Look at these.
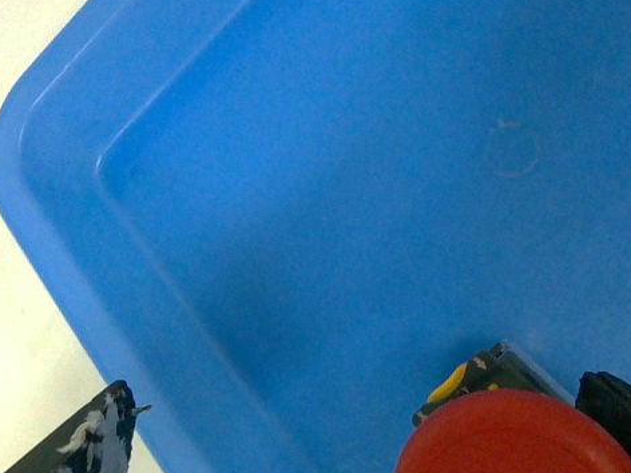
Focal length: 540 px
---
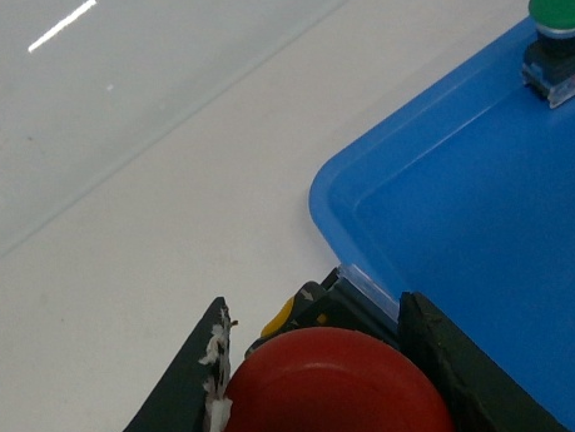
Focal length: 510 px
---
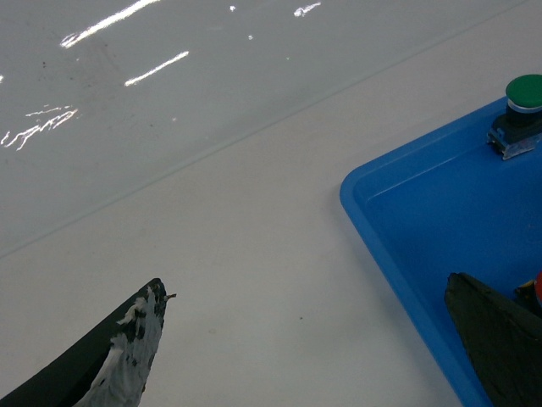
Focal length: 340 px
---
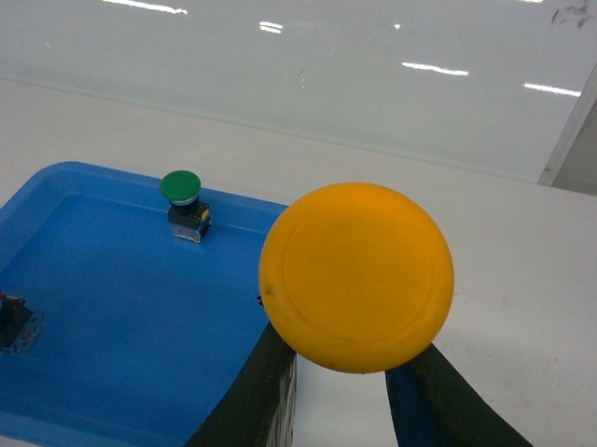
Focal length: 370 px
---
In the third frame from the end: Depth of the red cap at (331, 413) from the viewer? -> Roughly 7.5 cm from the viewpoint.
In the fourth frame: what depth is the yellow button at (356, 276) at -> 6.9 cm from the camera.
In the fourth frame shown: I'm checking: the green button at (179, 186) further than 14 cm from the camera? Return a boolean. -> True
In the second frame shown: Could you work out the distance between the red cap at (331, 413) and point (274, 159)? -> 34.0 cm
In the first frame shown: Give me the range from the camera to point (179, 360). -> Depth: 16.6 cm.
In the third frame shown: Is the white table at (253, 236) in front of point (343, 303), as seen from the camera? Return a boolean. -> False
